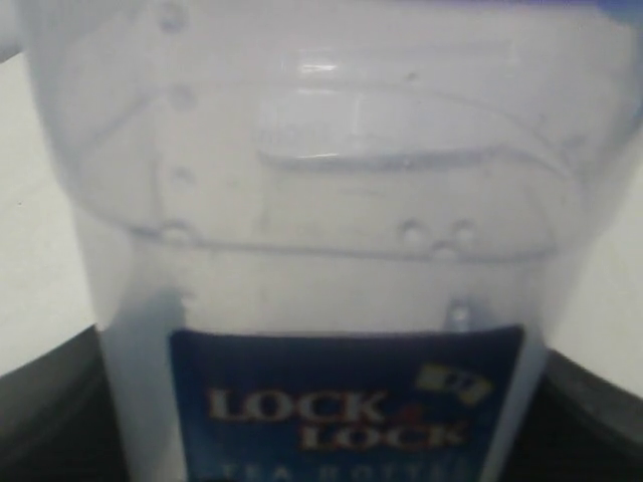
estimated depth of point (580,306)	21.5 cm
estimated depth of point (583,333)	20.3 cm
closest to lens, point (20,66) or point (42,145)	point (42,145)
